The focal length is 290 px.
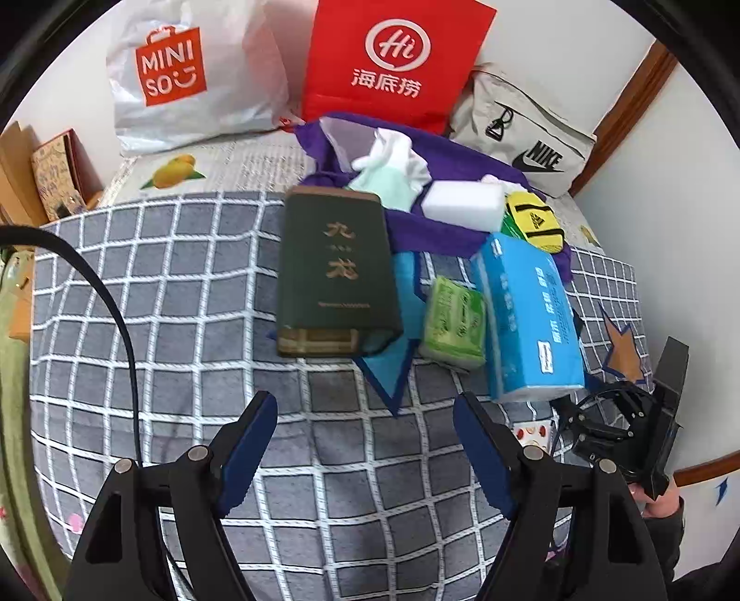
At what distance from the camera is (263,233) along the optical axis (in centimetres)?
23.4

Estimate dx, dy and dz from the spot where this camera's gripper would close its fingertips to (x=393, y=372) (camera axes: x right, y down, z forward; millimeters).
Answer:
(23, 6, 91)

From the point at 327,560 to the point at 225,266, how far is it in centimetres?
24.3

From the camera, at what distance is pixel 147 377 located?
6.56 inches

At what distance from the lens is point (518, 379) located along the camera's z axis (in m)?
0.19

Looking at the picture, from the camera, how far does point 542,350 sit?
19.7cm

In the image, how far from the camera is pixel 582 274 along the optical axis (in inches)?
13.88

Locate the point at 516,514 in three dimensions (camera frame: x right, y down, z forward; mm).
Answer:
(37, 48, 50)

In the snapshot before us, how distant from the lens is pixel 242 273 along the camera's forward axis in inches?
8.52

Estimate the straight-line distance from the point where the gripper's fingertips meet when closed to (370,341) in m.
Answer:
0.06

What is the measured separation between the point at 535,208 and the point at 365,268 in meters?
0.31

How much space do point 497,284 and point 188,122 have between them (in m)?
0.40

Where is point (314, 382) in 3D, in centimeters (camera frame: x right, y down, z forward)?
(-3.6, 4.5, 20.1)

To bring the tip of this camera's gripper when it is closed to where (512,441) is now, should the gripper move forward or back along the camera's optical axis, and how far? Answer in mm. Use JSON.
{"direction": "back", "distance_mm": 55}

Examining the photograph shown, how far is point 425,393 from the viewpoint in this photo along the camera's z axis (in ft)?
0.72

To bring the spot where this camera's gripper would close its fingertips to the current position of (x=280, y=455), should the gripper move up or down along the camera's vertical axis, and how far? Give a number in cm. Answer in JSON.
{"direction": "down", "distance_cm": 5.4}

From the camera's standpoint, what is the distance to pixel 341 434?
0.613 feet

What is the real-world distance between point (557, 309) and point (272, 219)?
0.910 feet

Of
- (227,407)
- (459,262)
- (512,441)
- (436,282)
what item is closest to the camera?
(512,441)

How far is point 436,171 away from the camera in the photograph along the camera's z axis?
13.77 inches

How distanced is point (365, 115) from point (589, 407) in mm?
500

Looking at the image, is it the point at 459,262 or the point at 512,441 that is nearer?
the point at 512,441

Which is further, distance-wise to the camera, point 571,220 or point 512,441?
point 571,220

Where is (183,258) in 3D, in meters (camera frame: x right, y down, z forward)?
(-0.159, -0.055, 0.209)

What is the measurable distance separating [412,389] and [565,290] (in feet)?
0.94

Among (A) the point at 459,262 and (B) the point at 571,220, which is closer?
(A) the point at 459,262

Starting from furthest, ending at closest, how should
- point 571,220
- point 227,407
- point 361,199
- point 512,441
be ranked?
point 571,220 → point 361,199 → point 227,407 → point 512,441
